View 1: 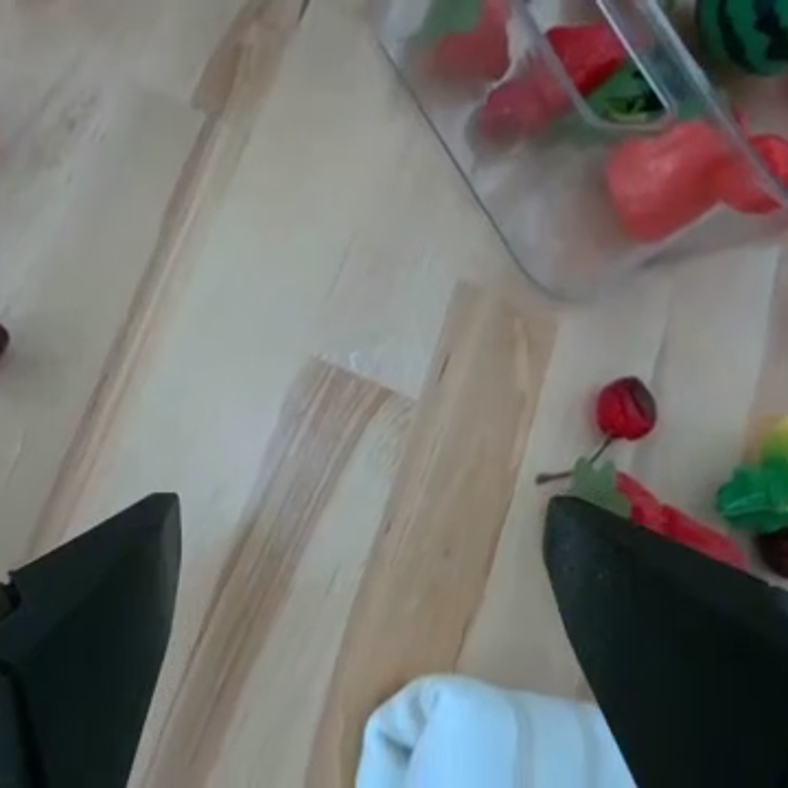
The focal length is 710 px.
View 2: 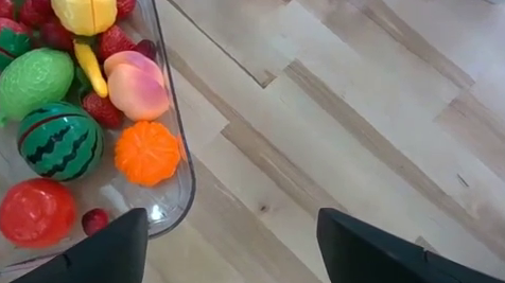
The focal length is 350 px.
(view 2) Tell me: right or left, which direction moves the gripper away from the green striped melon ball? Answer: right
